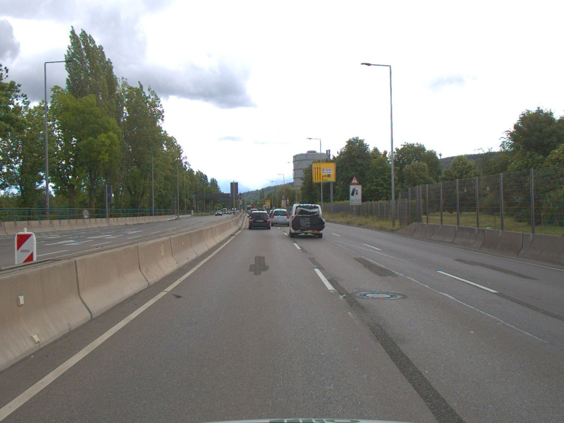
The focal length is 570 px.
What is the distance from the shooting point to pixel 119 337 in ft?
22.5

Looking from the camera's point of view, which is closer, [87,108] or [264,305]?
[264,305]

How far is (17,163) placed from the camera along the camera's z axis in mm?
45137

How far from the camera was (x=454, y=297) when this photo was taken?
412 inches

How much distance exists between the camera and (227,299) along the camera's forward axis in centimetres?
994

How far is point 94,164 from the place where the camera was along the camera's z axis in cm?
5780

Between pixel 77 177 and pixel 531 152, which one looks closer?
pixel 531 152

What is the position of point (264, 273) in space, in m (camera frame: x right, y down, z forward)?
(-0.43, 1.46, 14.16)

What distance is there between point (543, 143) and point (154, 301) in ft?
105

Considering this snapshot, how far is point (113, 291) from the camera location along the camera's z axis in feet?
30.0

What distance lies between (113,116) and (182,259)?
52.0 metres

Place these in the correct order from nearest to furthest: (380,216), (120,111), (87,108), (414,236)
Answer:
(414,236) < (380,216) < (87,108) < (120,111)

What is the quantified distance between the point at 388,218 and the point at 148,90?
4440cm

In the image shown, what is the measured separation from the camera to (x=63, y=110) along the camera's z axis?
54.3 meters

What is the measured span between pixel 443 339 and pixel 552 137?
31.9m

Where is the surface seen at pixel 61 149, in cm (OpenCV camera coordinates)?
(-2171, -579, 5598)

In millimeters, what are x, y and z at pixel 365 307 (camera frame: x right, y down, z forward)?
(1349, 1486, 9238)

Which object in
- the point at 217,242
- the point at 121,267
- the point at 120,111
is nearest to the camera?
the point at 121,267

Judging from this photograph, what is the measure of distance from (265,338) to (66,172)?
2127 inches

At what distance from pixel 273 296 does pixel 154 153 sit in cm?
7110

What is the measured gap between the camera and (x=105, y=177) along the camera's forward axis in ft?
227

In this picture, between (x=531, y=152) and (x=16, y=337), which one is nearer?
(x=16, y=337)

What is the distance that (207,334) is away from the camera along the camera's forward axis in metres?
7.06
